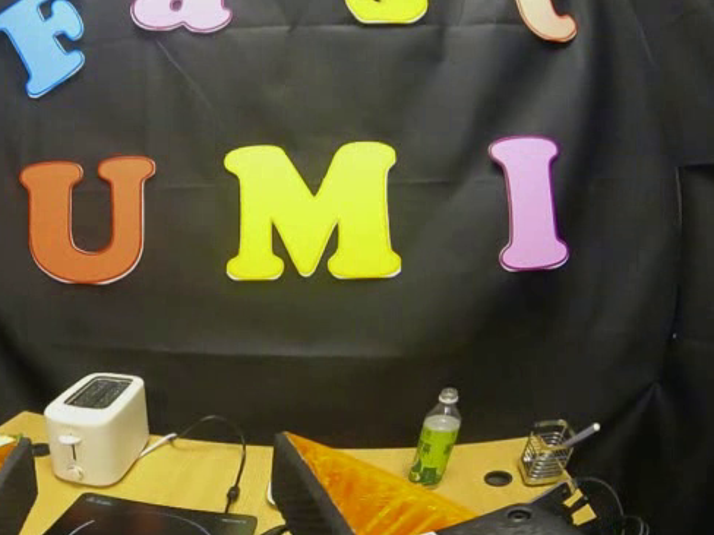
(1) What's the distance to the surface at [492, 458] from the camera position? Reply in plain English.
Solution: The surface at [492, 458] has a depth from the camera of 76.3 centimetres.
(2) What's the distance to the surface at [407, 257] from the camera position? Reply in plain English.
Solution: The surface at [407, 257] has a depth from the camera of 90.4 centimetres.
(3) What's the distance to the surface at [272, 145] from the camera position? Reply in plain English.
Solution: The surface at [272, 145] has a depth from the camera of 85.6 centimetres.
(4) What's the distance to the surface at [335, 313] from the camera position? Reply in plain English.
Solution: The surface at [335, 313] has a depth from the camera of 89.2 centimetres.
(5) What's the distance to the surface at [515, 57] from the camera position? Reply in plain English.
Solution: The surface at [515, 57] has a depth from the camera of 88.6 centimetres.
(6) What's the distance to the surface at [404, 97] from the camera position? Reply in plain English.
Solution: The surface at [404, 97] has a depth from the camera of 87.4 centimetres.
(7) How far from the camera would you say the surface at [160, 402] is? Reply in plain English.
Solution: The surface at [160, 402] sits 86.1 centimetres from the camera.
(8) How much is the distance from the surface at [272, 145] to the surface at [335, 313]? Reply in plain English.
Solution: Between the surface at [272, 145] and the surface at [335, 313], the distance is 38.0 centimetres.
